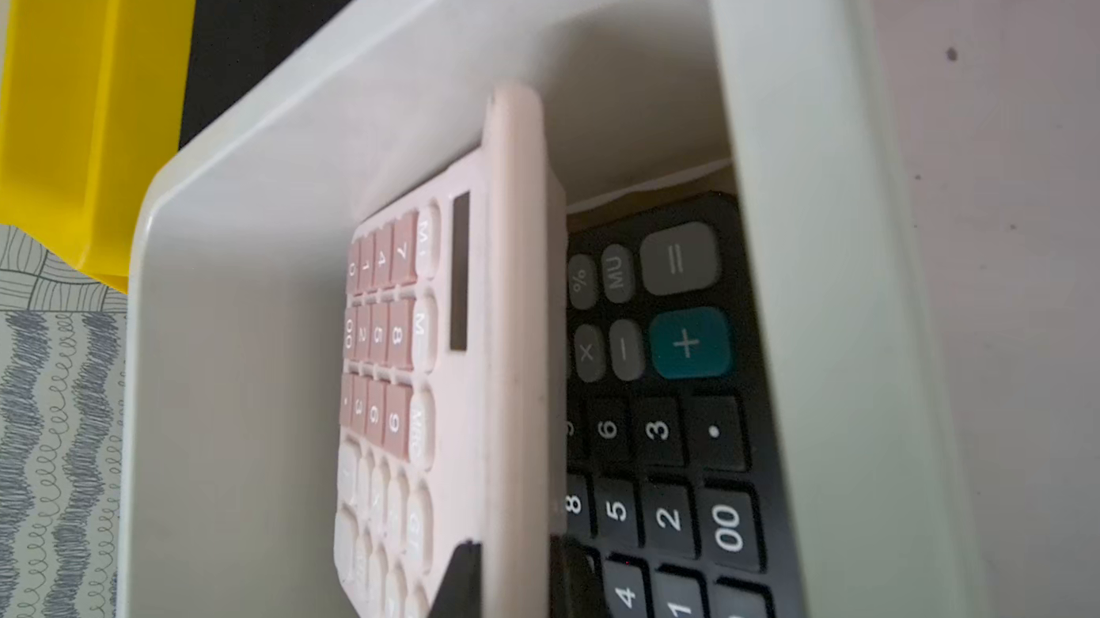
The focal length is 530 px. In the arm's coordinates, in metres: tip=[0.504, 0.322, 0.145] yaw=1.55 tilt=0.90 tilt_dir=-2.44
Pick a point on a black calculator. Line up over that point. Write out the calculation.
Black calculator: at (664, 459)
Where the gripper would land: (674, 497)
Gap right in the image ≈ -0.003 m
Gap up in the image ≈ 0.009 m
Image right, in the arm's axes = (cos(yaw), sin(yaw)) = (cos(1.55), sin(1.55)) = (0.021, 1.000)
Image up, in the arm's axes = (-sin(yaw), cos(yaw)) = (-1.000, 0.021)
Move = gap right × image right + gap up × image up = -0.003 × (0.021, 1.000) + 0.009 × (-1.000, 0.021) = (-0.009, -0.003) m
New position = tip + move = (0.504, 0.322) + (-0.009, -0.003) = (0.495, 0.319) m
Distance to move = √((-0.009)² + (-0.003)²) = 0.009 m
Lined up before moving (within 0.02 m)? 0.009 < 0.02, so yes
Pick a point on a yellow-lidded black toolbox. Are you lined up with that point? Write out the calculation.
Yellow-lidded black toolbox: at (88, 47)
Where the gripper would land: (674, 497)
Gap right in the image ≈ -0.165 m
Gap up in the image ≈ 0.136 m
Image right, in the arm's axes = (cos(yaw), sin(yaw)) = (cos(1.55), sin(1.55)) = (0.021, 1.000)
Image up, in the arm's axes = (-sin(yaw), cos(yaw)) = (-1.000, 0.021)
Move = gap right × image right + gap up × image up = -0.165 × (0.021, 1.000) + 0.136 × (-1.000, 0.021) = (-0.139, -0.162) m
New position = tip + move = (0.504, 0.322) + (-0.139, -0.162) = (0.365, 0.160) m
Distance to move = √((-0.139)² + (-0.162)²) = 0.213 m
Lined up (within 0.02 m)? 0.213 ≥ 0.02, so no
